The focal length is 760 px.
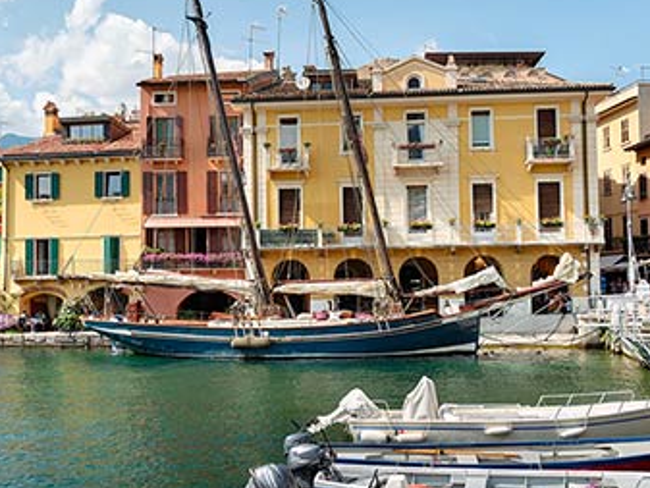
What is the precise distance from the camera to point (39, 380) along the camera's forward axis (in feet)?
88.7

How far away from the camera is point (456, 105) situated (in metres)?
40.4

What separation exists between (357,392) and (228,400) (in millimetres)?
7760

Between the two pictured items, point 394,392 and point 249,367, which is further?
point 249,367

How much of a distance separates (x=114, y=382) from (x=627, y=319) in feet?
61.3

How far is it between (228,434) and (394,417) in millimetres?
4307

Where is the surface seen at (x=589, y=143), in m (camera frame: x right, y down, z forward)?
(13.48, -5.13, 39.70)

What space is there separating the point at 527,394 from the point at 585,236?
19575 mm

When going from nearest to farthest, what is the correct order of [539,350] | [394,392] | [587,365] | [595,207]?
[394,392] → [587,365] → [539,350] → [595,207]

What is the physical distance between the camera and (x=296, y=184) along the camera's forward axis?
4081cm

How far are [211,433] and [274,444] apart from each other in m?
2.15

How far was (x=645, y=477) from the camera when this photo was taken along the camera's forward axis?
1026 centimetres

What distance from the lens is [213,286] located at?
3633 centimetres

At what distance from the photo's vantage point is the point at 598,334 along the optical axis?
1314 inches

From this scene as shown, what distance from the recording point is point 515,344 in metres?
34.1

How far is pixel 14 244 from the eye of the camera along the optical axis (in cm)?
4430

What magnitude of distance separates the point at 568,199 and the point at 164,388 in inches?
955

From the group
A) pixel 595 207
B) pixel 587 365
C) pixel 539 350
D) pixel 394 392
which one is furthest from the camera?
pixel 595 207

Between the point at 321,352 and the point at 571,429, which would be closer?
the point at 571,429

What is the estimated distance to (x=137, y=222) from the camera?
143 ft

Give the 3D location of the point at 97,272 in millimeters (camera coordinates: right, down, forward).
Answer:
(-13211, 1677, 43533)

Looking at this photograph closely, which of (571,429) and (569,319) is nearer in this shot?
(571,429)

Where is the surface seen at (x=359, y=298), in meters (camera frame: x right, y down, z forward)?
(1.77, 2.80, 39.54)
